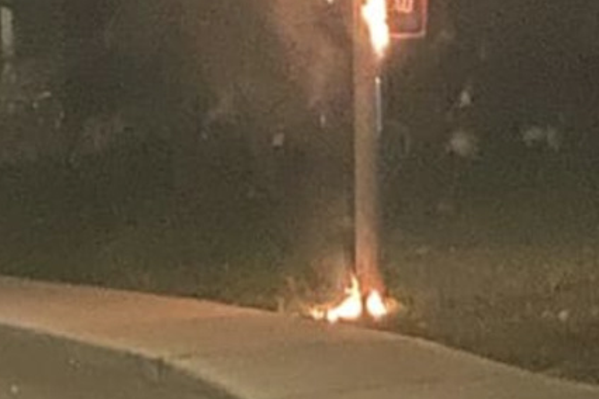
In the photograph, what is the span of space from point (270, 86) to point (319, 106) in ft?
7.04

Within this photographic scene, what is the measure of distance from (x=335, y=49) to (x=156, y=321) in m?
8.33

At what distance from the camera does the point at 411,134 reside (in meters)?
31.2

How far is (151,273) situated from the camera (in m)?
22.5

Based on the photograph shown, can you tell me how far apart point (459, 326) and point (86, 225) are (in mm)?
10449

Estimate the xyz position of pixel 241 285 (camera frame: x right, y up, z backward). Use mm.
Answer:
(-464, -688, -20927)

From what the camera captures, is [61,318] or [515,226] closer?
[61,318]

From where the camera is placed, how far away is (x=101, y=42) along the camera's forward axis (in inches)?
1410

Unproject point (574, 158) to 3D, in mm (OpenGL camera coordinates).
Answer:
(3119, 470, -29796)

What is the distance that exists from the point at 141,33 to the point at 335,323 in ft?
56.7

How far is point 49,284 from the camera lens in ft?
71.0

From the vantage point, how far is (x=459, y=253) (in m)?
22.9

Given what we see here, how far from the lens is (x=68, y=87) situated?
3664cm

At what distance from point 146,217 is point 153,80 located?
675 cm

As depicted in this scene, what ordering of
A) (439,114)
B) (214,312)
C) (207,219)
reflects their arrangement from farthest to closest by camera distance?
(439,114), (207,219), (214,312)

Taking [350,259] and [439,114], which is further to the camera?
[439,114]

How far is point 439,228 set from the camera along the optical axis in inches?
996

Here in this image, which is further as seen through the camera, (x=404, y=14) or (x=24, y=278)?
(x=24, y=278)

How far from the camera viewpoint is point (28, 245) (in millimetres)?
26164

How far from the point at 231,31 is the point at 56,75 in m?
5.93

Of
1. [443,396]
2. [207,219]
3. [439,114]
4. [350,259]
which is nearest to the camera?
[443,396]

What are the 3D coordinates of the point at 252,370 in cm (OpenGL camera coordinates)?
(-28, -100, -1548)

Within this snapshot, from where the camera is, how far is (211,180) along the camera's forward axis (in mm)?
29871
